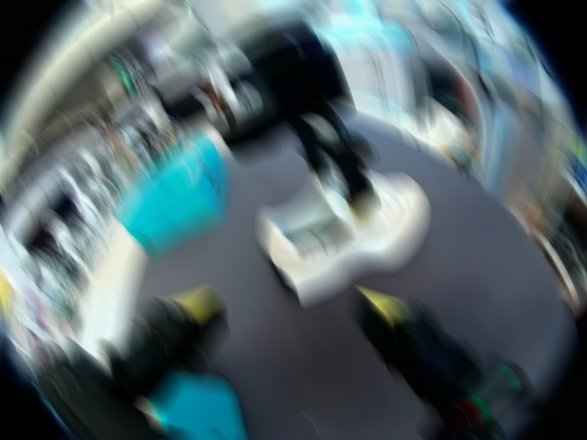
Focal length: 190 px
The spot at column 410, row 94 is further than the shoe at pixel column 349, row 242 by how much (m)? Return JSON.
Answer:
{"result_m": 1.074}
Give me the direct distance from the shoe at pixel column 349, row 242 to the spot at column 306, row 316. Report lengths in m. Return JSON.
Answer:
{"result_m": 0.123}
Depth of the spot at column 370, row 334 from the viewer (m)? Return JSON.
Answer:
{"result_m": 0.087}
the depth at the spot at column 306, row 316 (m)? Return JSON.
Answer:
{"result_m": 0.257}
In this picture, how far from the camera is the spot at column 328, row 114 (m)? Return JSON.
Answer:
{"result_m": 0.137}
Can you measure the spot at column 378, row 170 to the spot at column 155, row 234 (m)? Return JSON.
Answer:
{"result_m": 0.638}
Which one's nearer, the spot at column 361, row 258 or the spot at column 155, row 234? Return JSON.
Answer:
{"result": "spot at column 361, row 258"}
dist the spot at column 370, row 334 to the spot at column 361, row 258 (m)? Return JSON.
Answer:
{"result_m": 0.188}
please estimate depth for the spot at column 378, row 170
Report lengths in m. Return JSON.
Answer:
{"result_m": 0.437}
